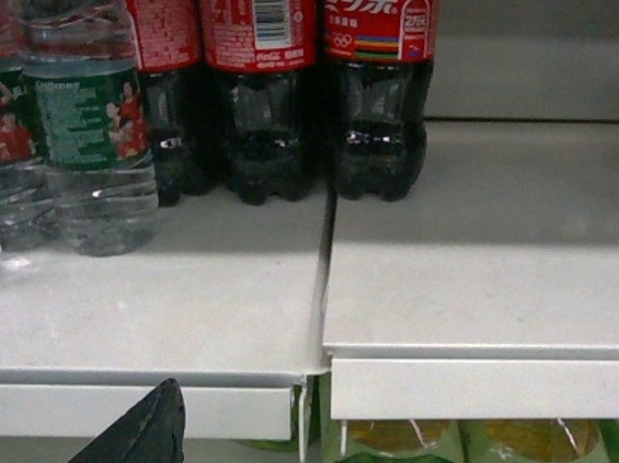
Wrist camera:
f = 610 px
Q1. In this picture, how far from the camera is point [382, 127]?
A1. 413 millimetres, roughly.

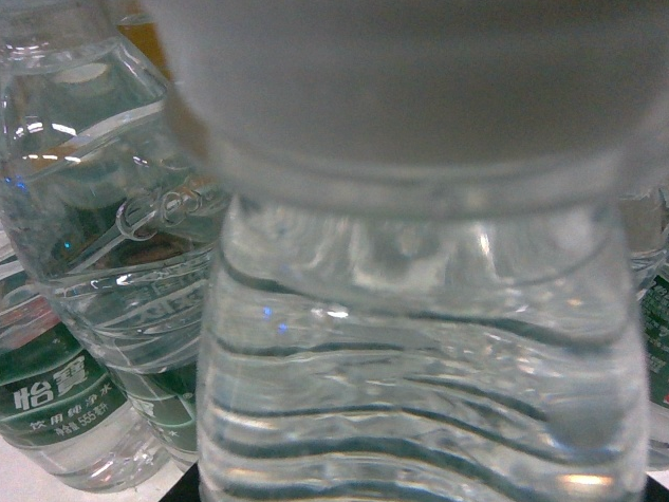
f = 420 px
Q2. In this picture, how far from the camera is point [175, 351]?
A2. 124 millimetres, roughly.

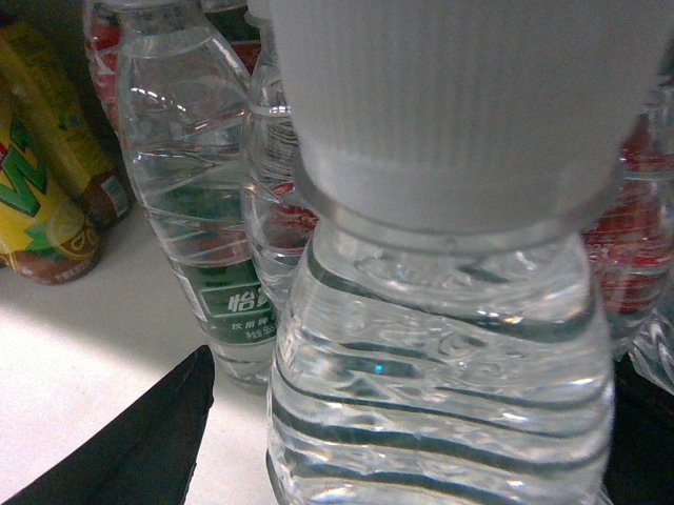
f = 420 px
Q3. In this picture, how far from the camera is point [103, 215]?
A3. 365 millimetres, roughly.

